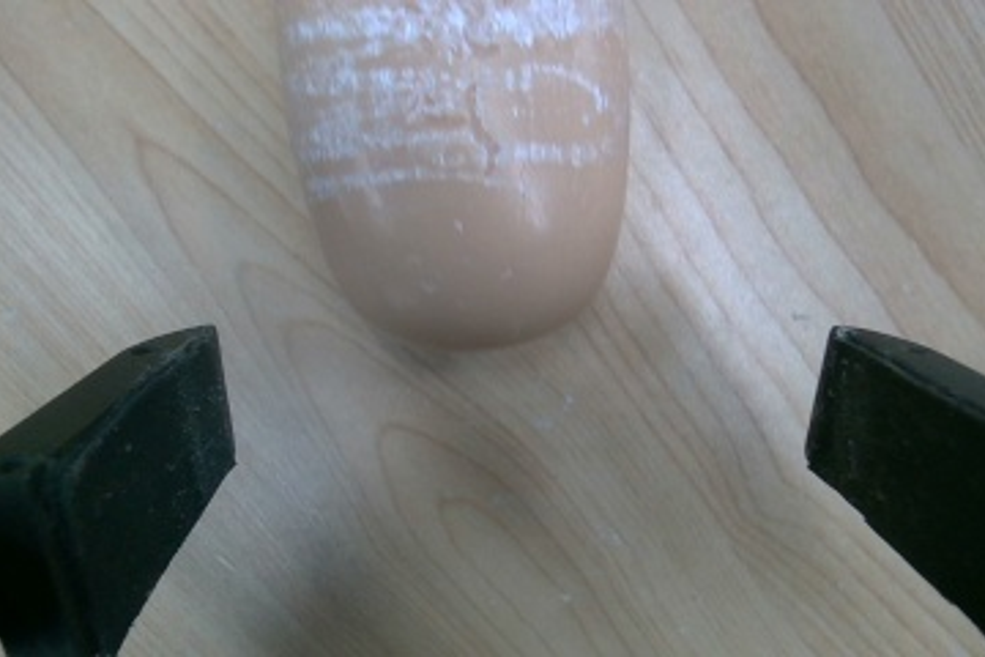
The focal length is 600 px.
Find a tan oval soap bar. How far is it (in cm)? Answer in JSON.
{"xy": [461, 94], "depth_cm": 9.0}
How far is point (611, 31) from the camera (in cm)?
9.6
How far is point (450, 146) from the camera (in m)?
0.09
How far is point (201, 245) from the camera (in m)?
0.12
